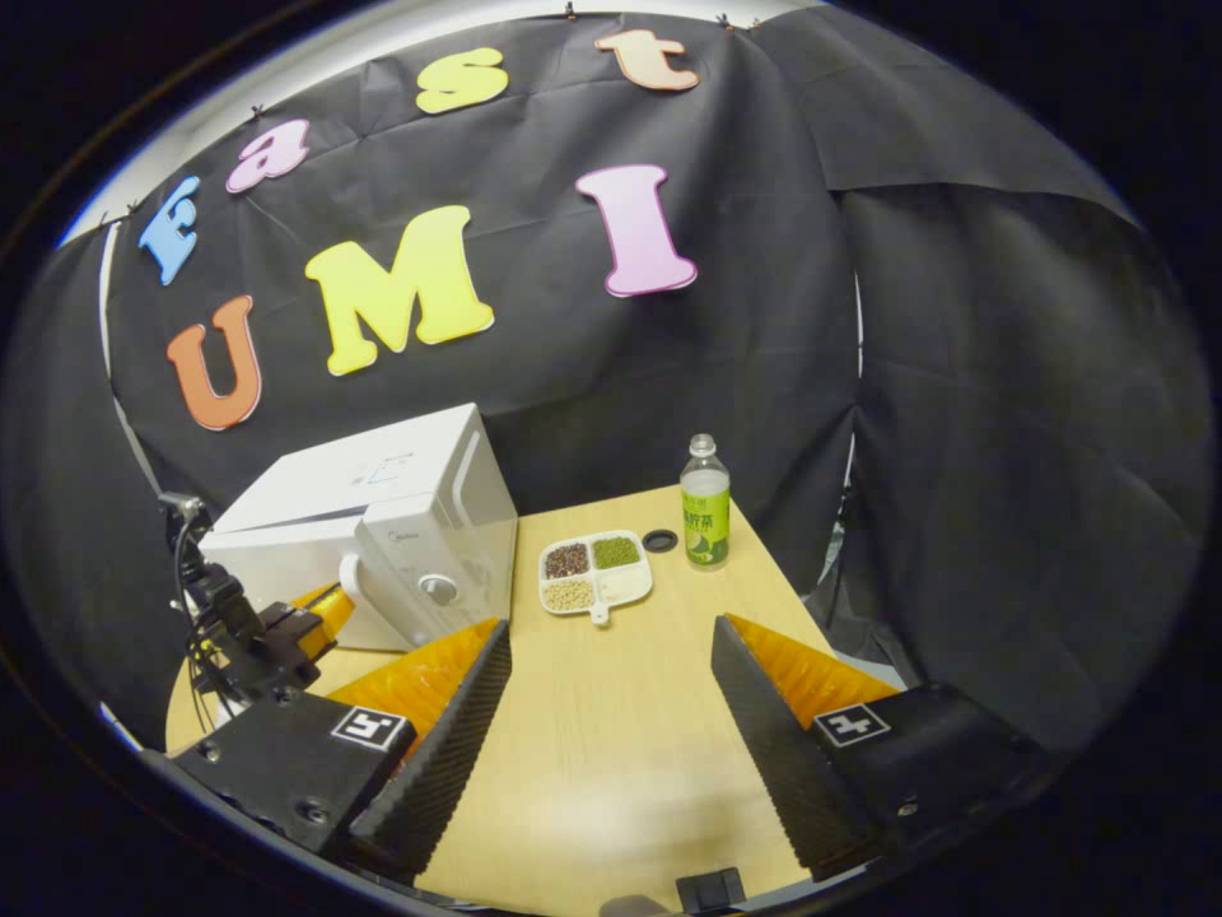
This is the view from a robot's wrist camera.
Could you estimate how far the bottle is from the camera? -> 45.5 cm
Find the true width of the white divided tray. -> 16.1 cm
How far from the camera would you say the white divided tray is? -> 52.7 cm
